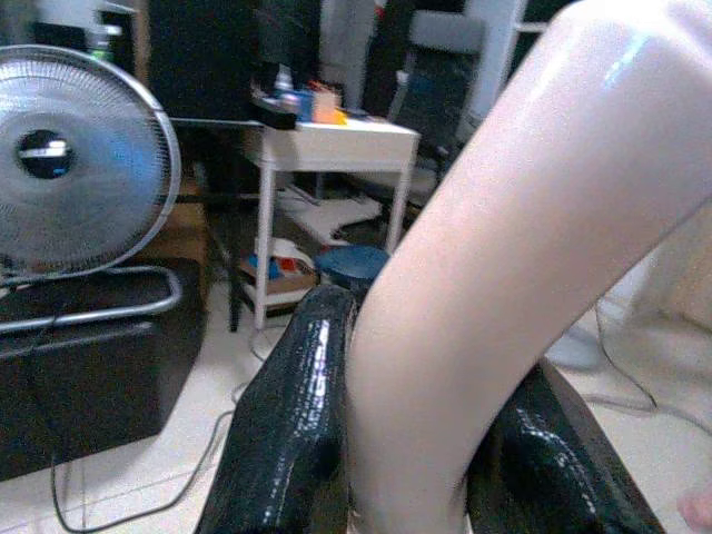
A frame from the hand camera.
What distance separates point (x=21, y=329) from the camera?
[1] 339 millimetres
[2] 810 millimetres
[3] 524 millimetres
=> [2]
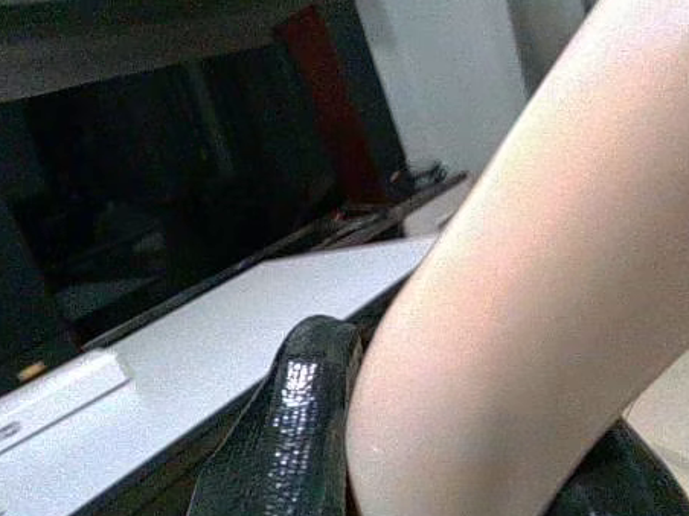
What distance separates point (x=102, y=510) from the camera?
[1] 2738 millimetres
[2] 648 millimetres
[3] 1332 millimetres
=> [2]
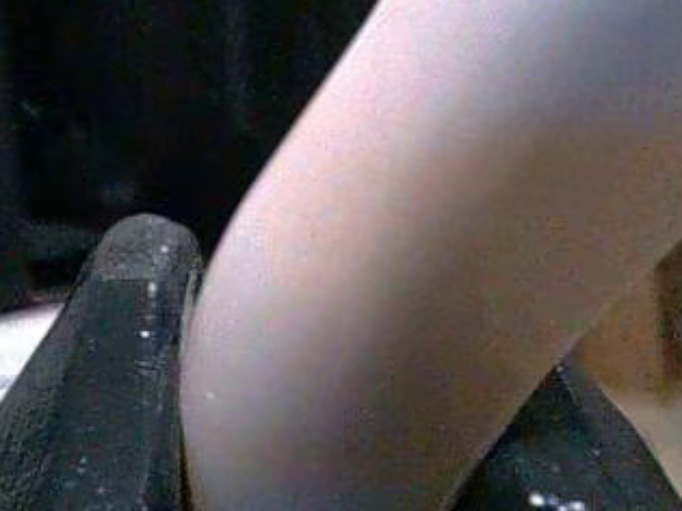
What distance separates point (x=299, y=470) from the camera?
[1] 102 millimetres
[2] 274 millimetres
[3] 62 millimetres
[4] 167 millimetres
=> [3]
